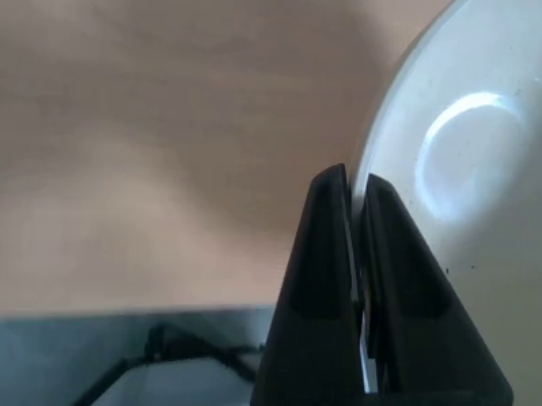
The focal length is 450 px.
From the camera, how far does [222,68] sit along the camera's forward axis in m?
0.180

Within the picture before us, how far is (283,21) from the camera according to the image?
0.639ft

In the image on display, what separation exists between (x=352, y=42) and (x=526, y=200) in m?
0.107

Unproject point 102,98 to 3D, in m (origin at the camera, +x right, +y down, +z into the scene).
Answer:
(-0.057, -0.036, 0.160)

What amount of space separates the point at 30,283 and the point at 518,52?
0.574 feet

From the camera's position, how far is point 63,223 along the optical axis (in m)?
0.149

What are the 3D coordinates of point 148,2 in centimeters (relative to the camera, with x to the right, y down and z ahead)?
(-4.5, -7.5, 17.2)

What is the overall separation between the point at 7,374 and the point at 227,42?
0.843 m

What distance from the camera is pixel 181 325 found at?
2.995 feet

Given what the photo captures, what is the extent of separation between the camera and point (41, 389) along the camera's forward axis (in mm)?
831

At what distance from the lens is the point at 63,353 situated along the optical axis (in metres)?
0.842

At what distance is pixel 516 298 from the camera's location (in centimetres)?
16.6

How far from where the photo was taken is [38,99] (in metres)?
0.152

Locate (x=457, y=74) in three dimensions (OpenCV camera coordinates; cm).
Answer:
(6.3, -4.4, 14.4)

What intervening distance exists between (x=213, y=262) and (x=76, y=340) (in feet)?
2.604

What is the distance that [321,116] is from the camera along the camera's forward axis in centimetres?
19.6

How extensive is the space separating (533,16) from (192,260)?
141 millimetres

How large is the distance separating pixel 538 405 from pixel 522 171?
8.7 centimetres
